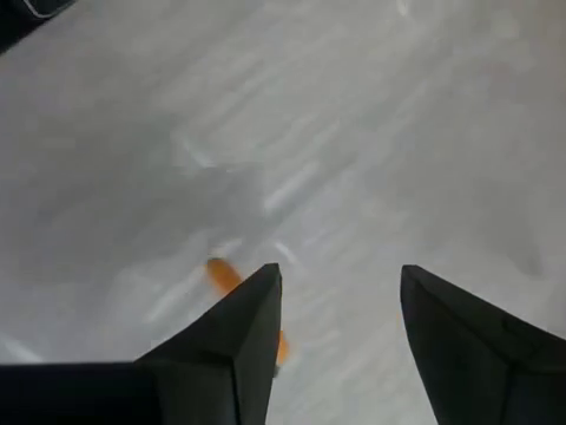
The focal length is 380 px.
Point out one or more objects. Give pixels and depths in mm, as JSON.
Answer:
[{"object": "orange carrot stick", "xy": [226, 278], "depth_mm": 161}]

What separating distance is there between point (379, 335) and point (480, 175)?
0.107 metres

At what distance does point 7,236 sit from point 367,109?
150 mm

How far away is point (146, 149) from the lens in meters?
0.145

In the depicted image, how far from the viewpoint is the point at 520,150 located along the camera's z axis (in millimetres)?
221

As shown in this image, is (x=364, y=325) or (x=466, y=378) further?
(x=364, y=325)

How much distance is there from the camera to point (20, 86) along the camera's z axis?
0.418 feet

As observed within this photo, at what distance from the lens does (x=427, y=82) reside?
0.187 meters

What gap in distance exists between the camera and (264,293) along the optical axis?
3.45 inches

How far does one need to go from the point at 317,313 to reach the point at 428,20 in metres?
0.152

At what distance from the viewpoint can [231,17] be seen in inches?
5.80

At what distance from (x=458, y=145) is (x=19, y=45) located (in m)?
0.195

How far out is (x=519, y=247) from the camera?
235mm

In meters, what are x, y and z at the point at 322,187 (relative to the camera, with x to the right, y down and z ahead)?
(0.018, -0.012, 0.175)

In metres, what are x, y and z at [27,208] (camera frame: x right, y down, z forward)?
(-0.087, -0.001, 0.134)

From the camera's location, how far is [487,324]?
0.229 feet

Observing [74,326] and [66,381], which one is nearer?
[66,381]

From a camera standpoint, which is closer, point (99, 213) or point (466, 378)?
point (466, 378)
